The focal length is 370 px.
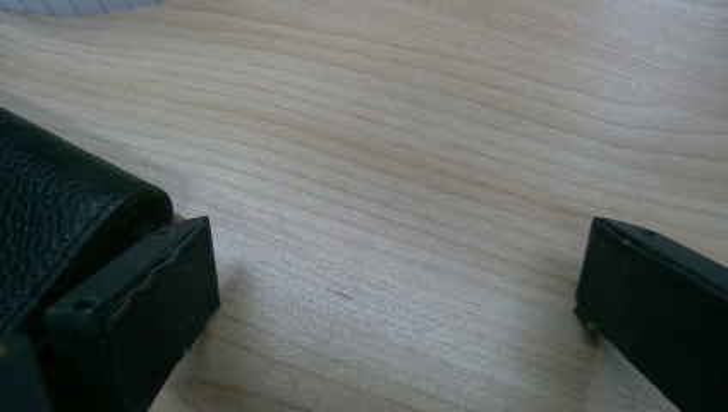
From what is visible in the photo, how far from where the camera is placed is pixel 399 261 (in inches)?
3.92

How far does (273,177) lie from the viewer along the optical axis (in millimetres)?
111

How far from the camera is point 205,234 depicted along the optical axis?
0.079m

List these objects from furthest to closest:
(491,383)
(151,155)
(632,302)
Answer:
(151,155), (491,383), (632,302)

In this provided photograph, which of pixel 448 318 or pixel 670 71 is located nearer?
pixel 448 318

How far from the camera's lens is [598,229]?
0.237 ft

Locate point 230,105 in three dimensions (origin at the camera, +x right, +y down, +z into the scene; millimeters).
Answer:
(-44, -33, 124)

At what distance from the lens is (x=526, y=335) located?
0.298 feet

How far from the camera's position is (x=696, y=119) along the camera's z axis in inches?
4.75

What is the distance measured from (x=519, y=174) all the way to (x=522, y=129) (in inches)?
0.68

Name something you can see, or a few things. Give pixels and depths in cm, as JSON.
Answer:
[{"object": "wallet", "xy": [59, 213], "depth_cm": 8.3}]

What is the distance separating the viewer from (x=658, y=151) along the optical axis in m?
0.115

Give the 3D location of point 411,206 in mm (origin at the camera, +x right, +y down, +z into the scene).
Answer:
(14, 0, 107)

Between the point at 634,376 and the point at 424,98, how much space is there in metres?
0.095

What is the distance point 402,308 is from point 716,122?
0.392ft

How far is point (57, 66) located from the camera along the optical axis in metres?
0.133

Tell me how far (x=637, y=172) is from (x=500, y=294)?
60mm

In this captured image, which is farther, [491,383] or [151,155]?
[151,155]
